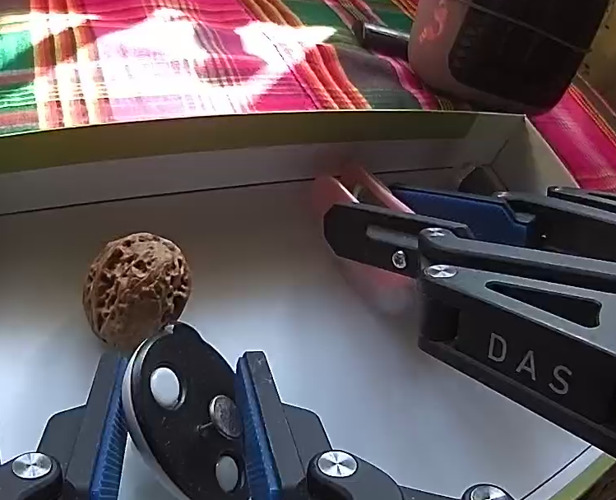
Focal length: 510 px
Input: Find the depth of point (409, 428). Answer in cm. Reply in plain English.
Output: In camera coordinates, point (409, 428) has a depth of 15.3 cm.
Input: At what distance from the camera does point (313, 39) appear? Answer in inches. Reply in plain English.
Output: From the lens, point (313, 39) is about 10.8 in away.
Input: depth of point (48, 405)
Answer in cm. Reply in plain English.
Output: The camera is separated from point (48, 405) by 11.6 cm.
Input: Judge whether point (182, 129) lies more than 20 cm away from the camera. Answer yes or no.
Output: no
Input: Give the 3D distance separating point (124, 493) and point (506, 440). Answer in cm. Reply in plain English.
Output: The distance separating point (124, 493) and point (506, 440) is roughly 12.7 cm.
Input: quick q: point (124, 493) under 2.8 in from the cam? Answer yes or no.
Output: no
